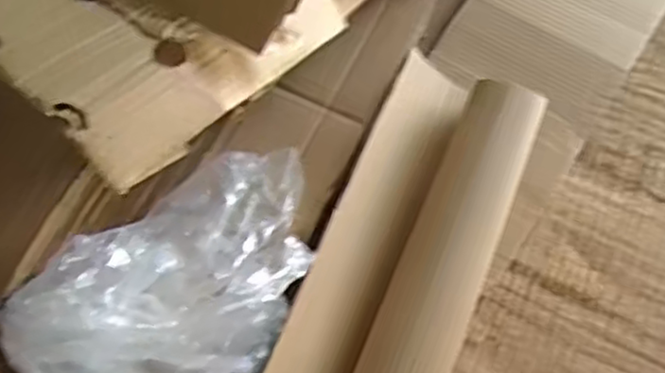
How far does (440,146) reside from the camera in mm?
736

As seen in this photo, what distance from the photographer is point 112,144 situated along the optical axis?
0.49 metres

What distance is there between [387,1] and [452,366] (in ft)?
1.27

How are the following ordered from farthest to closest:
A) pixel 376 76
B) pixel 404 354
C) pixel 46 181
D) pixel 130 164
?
pixel 376 76 → pixel 404 354 → pixel 46 181 → pixel 130 164

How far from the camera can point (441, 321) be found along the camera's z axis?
65.5cm

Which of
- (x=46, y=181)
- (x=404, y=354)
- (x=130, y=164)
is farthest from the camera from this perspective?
(x=404, y=354)

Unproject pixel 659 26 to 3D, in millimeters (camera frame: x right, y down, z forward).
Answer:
(380, -185, 798)

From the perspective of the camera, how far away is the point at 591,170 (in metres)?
0.75

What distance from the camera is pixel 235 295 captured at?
54.6 centimetres

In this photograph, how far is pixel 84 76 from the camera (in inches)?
20.01

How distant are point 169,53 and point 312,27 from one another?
12.1 centimetres

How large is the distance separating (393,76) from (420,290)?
23.0 cm

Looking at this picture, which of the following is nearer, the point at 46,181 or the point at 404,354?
the point at 46,181

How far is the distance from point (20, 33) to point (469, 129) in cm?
41.3

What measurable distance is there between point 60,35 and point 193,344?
249 millimetres

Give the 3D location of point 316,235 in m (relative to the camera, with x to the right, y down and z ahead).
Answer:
(-0.014, 0.048, 0.684)

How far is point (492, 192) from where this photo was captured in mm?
676

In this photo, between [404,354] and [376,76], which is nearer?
[404,354]

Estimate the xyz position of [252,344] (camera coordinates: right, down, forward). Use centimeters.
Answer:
(-7.0, 14.0, 62.7)

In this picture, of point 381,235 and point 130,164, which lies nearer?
point 130,164

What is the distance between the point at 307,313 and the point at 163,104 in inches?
9.64

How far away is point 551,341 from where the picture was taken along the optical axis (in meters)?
0.69

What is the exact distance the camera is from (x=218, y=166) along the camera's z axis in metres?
0.67
